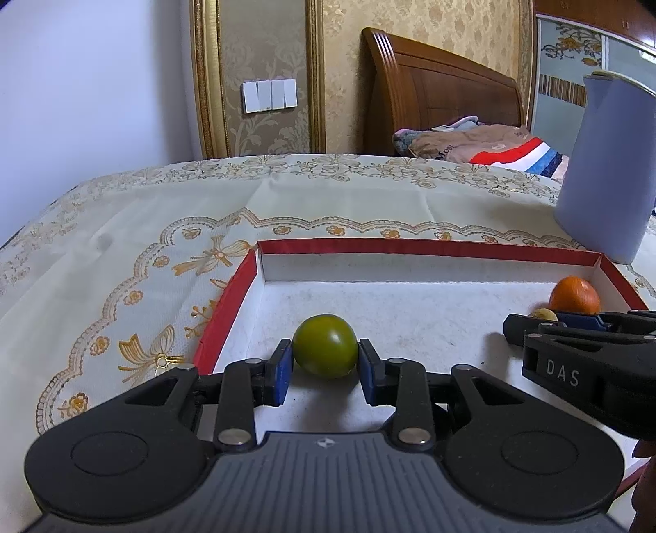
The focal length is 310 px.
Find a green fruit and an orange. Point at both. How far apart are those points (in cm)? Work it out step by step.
Green fruit: pixel (324, 343), depth ≈ 14.0 cm
Orange: pixel (572, 294), depth ≈ 16.7 cm
Offset across the image ≈ 17.9 cm
Depth offset = 16.7 - 14.0 = 2.7 cm
Distance = √(offset across the image² + depth offset²) = √(17.9² + 2.7²) = 18.1 cm
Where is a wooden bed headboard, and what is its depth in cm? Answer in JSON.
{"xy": [424, 87], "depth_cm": 108.2}
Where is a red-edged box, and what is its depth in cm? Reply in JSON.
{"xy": [429, 302], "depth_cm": 21.0}
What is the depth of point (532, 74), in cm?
207.8
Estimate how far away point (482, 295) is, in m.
0.21
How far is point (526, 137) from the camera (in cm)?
136.6
